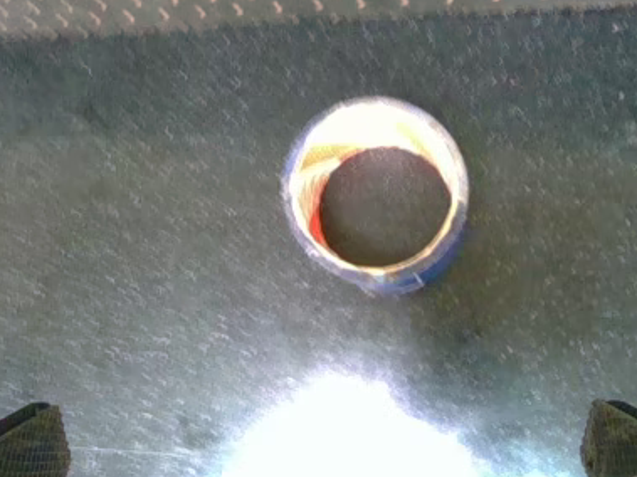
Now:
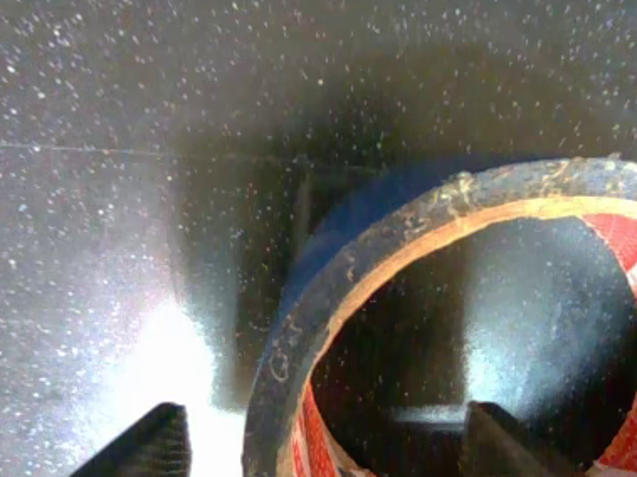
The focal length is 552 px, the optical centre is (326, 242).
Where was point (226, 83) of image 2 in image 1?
[305, 120]
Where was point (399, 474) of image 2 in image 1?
on the gripper
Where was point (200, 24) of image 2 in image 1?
[298, 102]
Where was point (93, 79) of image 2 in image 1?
[260, 121]
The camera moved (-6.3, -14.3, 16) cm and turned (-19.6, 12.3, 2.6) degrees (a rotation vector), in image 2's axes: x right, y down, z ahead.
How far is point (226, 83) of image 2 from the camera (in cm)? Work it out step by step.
Same point in image 1: (305, 120)
Lens distortion: small
Corrected for the turn = (305, 120) rotated by (19.6, -12.3, -2.6) degrees = (158, -109)
Disparity in y = -109 - 83 = -192 px
Pixels from centre = -109 - 242 = -351 px
Depth = (focal length × move down - pixels from centre × move ahead) / disparity = (552 × (-14.3) - (-351) × 16) / (-192) = (-7893.6 - (-5616)) / (-192) = -2277.6 / (-192) = 11.9 cm
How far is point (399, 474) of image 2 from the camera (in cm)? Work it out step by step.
Same point in image 1: it moves with the camera, so can't triangulate
Estimated depth ≈ 7.2 cm
